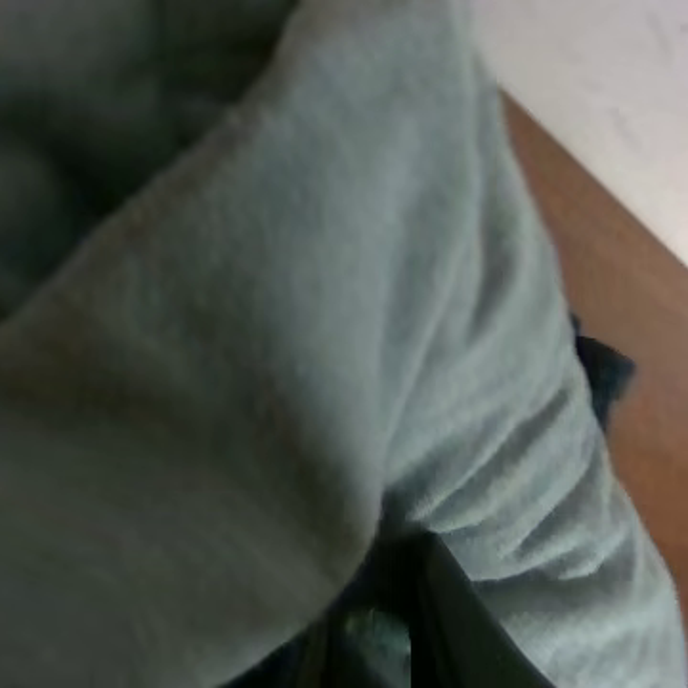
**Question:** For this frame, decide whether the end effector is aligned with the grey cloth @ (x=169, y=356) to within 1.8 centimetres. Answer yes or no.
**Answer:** no

